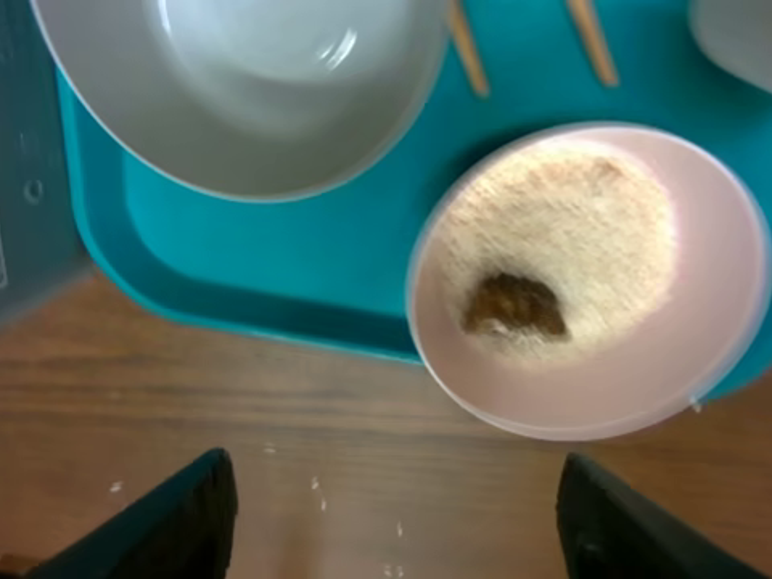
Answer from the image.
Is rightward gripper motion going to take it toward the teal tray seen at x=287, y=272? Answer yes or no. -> No.
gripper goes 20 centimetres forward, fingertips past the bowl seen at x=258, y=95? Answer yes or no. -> Yes.
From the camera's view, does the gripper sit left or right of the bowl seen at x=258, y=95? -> Right.
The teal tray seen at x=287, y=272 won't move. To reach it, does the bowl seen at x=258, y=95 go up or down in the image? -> Down.
